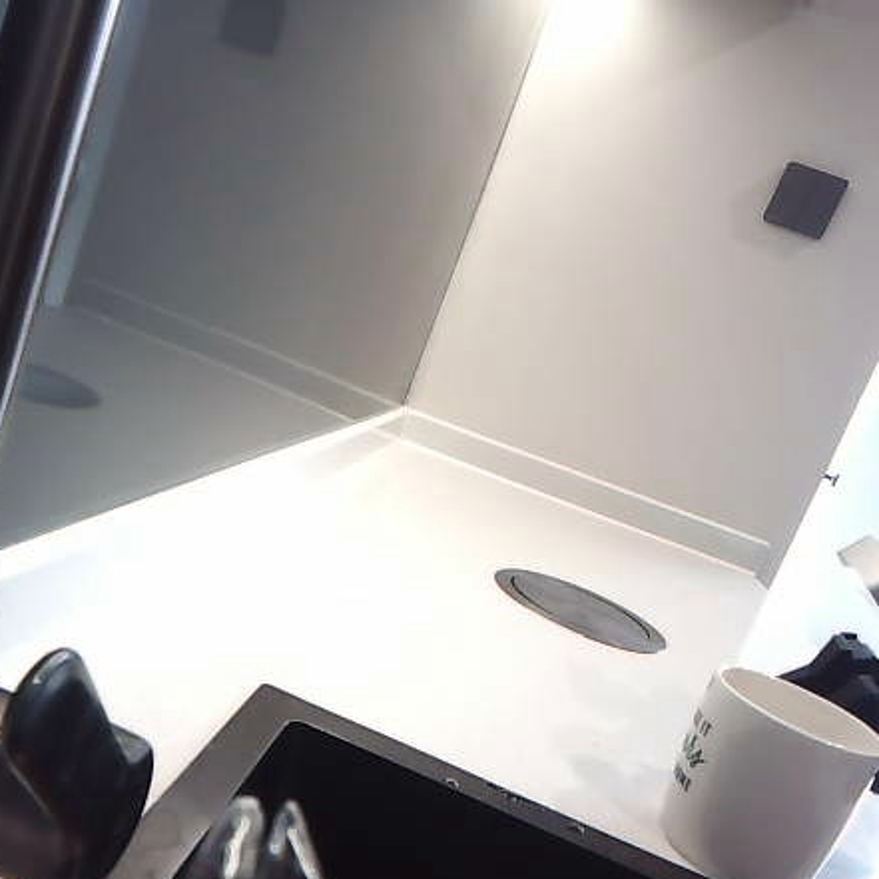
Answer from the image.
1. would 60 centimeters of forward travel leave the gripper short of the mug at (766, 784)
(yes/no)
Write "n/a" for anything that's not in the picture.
No
